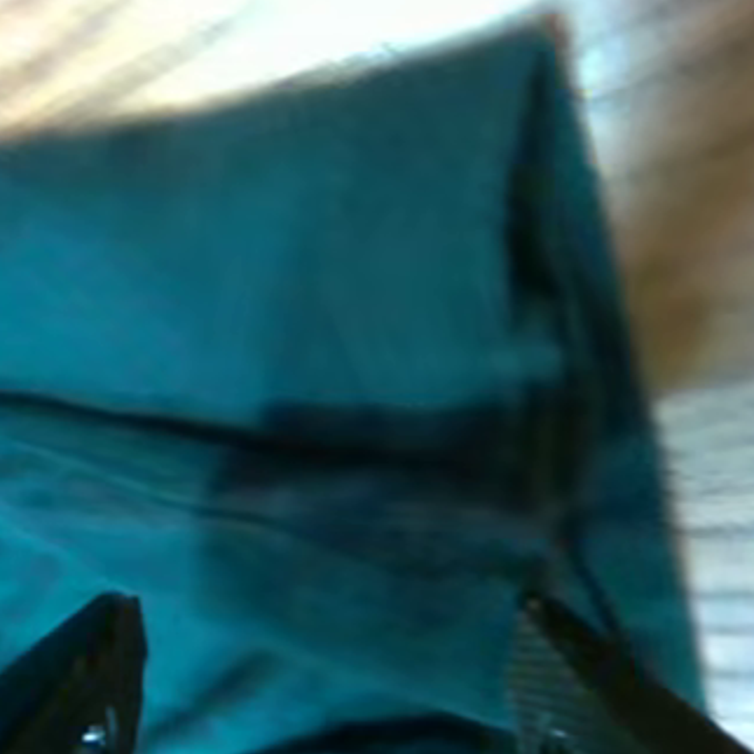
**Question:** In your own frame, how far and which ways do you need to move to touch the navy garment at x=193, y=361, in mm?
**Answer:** left 22 millimeters / up 16 millimeters / forward 46 millimeters

